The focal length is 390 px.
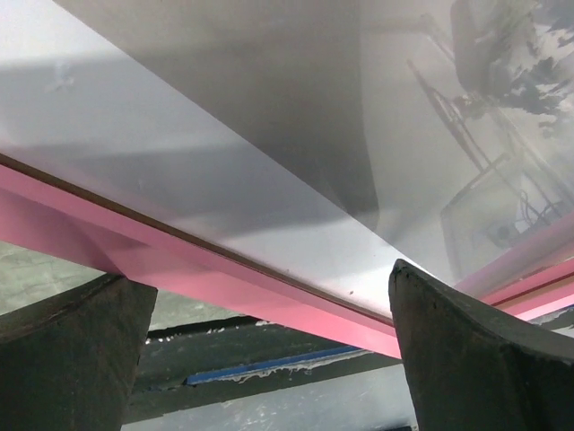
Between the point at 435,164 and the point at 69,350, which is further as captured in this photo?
the point at 435,164

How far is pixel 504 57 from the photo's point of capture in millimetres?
102

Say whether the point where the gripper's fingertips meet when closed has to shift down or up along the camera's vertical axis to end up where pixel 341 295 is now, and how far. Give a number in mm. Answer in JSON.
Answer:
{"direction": "down", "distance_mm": 19}

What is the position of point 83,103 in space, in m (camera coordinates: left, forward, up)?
(0.048, 0.091, 0.026)

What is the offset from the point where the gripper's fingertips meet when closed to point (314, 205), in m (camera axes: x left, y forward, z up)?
(-0.014, -0.017, 0.022)

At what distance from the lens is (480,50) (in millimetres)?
99

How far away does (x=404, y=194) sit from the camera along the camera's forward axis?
5.40 inches

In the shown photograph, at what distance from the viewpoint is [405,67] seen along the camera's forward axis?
9.9 centimetres

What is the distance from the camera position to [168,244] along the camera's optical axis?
123mm

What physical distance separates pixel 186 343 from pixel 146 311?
8.9 cm

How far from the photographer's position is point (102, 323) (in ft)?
0.335

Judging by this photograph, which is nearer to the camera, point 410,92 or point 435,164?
point 410,92

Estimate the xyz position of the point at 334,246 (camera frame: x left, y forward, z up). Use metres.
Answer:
(-0.018, 0.151, -0.012)

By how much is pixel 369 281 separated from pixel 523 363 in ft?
0.372

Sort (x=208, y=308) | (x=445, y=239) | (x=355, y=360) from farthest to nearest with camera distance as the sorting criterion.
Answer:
(x=355, y=360) > (x=208, y=308) > (x=445, y=239)

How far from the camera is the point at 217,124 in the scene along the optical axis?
103 millimetres

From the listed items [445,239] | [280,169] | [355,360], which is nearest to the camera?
[280,169]

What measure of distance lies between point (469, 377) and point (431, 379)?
0.024m

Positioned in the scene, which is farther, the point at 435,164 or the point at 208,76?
the point at 435,164

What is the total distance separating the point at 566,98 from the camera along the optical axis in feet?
0.392

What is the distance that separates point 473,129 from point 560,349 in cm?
7.5

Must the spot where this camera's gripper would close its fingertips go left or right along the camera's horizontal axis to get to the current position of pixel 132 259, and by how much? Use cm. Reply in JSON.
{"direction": "left", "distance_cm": 4.3}

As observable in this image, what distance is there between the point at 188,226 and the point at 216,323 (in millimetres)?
94

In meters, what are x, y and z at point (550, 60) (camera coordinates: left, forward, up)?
(-0.074, 0.107, 0.043)

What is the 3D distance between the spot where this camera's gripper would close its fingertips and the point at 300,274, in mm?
16

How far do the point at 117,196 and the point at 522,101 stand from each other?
125 millimetres

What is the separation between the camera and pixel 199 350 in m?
0.224
